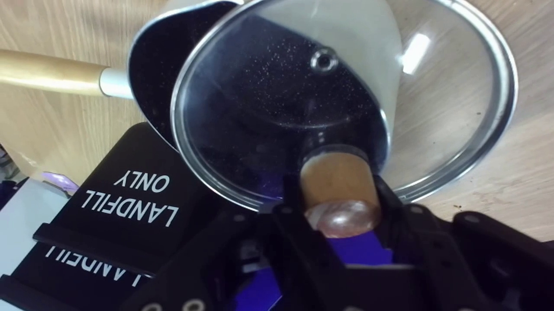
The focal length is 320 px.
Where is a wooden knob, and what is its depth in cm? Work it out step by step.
Pixel: (339, 179)
Edges: (328, 151), (349, 237)
Size in the image = sqrt((349 - 328)**2 + (237 - 151)**2) = 89 px
Physical size ~ 4.3 cm
Distance = focal length * physical size / size in the image = 320 * 4.3 / 89 = 15.5 cm
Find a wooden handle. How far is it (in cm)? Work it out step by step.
Pixel: (52, 73)
Edges: (49, 90), (54, 57)
Size in the image = sqrt((54 - 49)**2 + (90 - 57)**2) = 33 px
Physical size ~ 2.5 cm
Distance = focal length * physical size / size in the image = 320 * 2.5 / 33 = 24.2 cm
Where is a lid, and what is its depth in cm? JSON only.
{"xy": [454, 107], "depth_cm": 23.1}
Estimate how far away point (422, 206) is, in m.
0.13
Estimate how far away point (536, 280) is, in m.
0.10
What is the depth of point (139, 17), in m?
0.27
